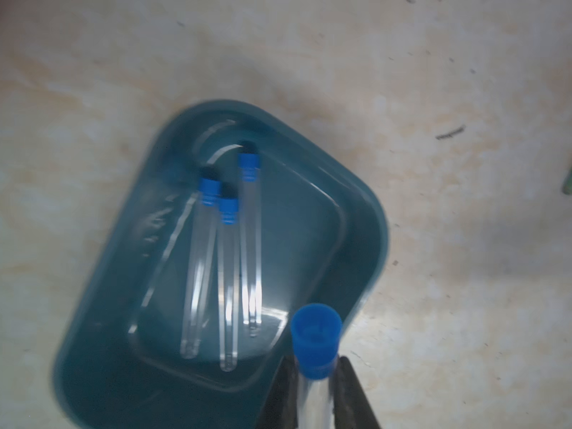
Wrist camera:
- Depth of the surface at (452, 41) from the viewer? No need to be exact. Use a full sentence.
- Measured from the camera, the surface at (452, 41) is 0.20 meters away.
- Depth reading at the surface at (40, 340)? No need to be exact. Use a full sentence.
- Along the camera's viewing axis, the surface at (40, 340) is 0.22 meters out.
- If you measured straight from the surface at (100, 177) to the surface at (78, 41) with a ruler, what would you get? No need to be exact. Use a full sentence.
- In the real scene, the surface at (100, 177) and the surface at (78, 41) are separated by 0.09 meters, point to point.
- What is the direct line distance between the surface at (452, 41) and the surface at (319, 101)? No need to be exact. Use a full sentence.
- Measured point to point, the surface at (452, 41) and the surface at (319, 101) are 0.12 meters apart.
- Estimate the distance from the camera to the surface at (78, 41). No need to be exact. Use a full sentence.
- From where the picture was taken, the surface at (78, 41) is about 0.19 meters away.
